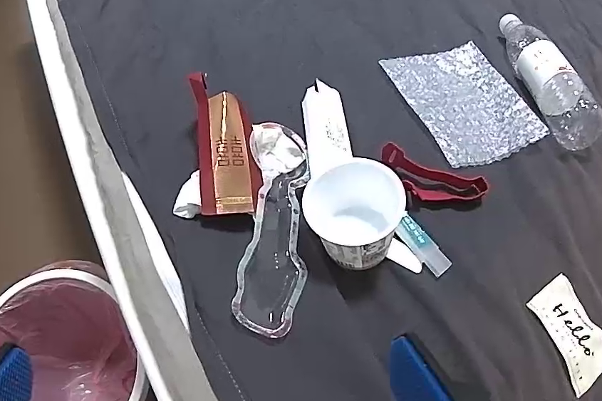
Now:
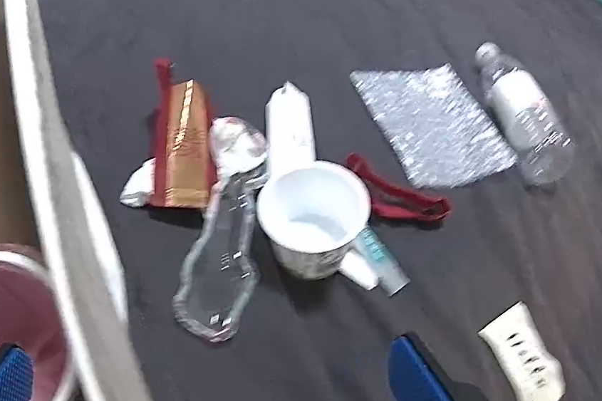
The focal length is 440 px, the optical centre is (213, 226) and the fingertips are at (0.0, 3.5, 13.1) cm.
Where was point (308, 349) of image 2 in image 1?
[360, 338]
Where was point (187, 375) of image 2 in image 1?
[248, 373]
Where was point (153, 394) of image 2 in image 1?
[216, 393]
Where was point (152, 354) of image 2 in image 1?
[213, 355]
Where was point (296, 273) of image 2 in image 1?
[344, 265]
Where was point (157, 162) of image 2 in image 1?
[203, 173]
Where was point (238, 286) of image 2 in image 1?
[290, 283]
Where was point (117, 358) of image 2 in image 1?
[181, 362]
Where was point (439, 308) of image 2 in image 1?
[483, 286]
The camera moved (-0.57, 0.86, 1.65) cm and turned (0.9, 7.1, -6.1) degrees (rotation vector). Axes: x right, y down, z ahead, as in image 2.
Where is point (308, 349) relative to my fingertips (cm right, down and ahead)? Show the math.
Same point in image 1: (360, 338)
Lens distortion: too large to triangulate
Depth by eye ≈ 26.4 cm
Right of the camera ≈ 6.0 cm
Down from the camera ≈ 7.7 cm
Offset = (right, down, depth) - fingertips = (6.0, 7.7, 26.4) - (0.0, 3.5, 13.1) = (6.0, 4.2, 13.3) cm
Between the fingers? no
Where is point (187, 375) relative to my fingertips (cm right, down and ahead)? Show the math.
Same point in image 1: (248, 373)
Lens distortion: too large to triangulate
Depth by eye ≈ 23.7 cm
Right of the camera ≈ -1.5 cm
Down from the camera ≈ 8.4 cm
Offset = (right, down, depth) - fingertips = (-1.5, 8.4, 23.7) - (0.0, 3.5, 13.1) = (-1.5, 4.9, 10.6) cm
Between the fingers? no
